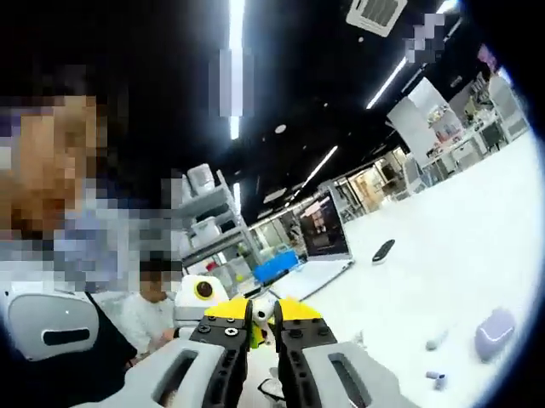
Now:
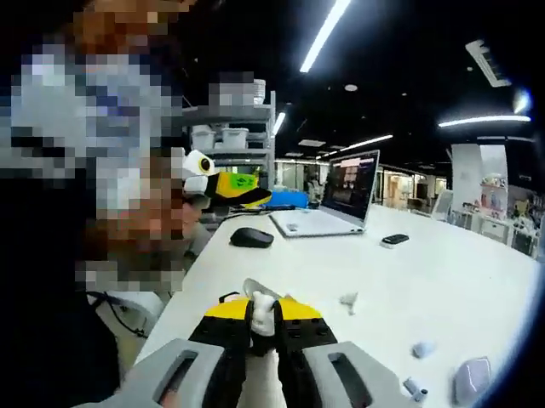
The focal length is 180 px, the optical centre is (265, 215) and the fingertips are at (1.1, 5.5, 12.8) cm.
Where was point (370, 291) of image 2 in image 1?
[376, 318]
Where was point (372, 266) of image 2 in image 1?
[371, 292]
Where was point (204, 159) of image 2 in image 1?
[201, 282]
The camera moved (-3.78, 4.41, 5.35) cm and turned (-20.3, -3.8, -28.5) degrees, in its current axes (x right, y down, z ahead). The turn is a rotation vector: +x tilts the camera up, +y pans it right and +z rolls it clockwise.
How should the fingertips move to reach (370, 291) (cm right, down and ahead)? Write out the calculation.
In image 1: (376, 318)
Lens distortion: too large to triangulate
Estimated depth ~ 20.9 cm
Right of the camera ~ 15.0 cm
Down from the camera ~ 11.0 cm
From the fingertips = (right, down, depth) - fingertips = (15.0, 11.0, 20.9) - (1.1, 5.5, 12.8) = (13.9, 5.5, 8.1) cm
Is that point where the fingertips would close? no
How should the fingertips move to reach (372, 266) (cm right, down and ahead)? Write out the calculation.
In image 1: (371, 292)
Lens distortion: too large to triangulate
Estimated depth ~ 28.4 cm
Right of the camera ~ 20.0 cm
Down from the camera ~ 9.6 cm
From the fingertips = (right, down, depth) - fingertips = (20.0, 9.6, 28.4) - (1.1, 5.5, 12.8) = (18.9, 4.1, 15.6) cm
Is that point where the fingertips would close? no
